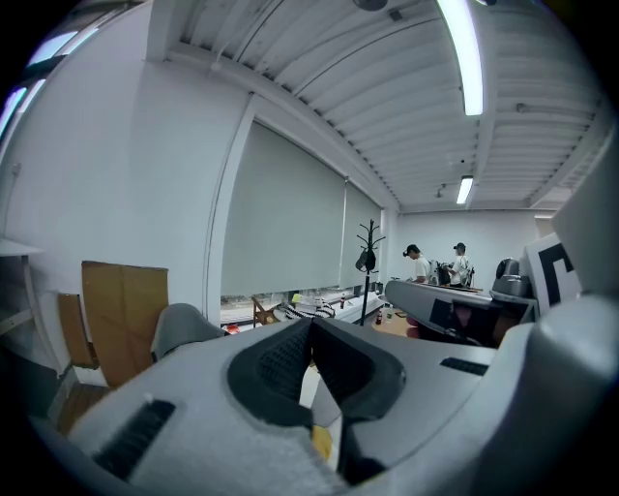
Q: Locate a coat stand with one point.
A: x=368, y=253
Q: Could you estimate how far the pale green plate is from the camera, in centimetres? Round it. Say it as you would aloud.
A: Can't see any pale green plate
Q: what depth is the spot at pixel x=443, y=254 at
(Unit: centimetres) Round it. Say it as you would aloud.
A: Three hundred twelve centimetres
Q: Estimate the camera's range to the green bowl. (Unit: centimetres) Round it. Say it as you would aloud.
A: Green bowl not visible
